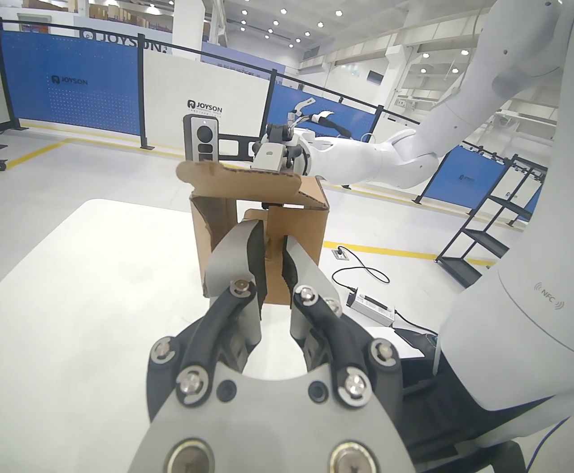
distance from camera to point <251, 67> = 2.32 metres.
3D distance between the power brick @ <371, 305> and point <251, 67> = 2.67 metres.
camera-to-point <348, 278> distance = 1.53 metres.
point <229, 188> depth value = 0.11 metres.
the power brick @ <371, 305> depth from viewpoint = 1.26 metres.
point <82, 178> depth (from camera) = 1.72 metres.
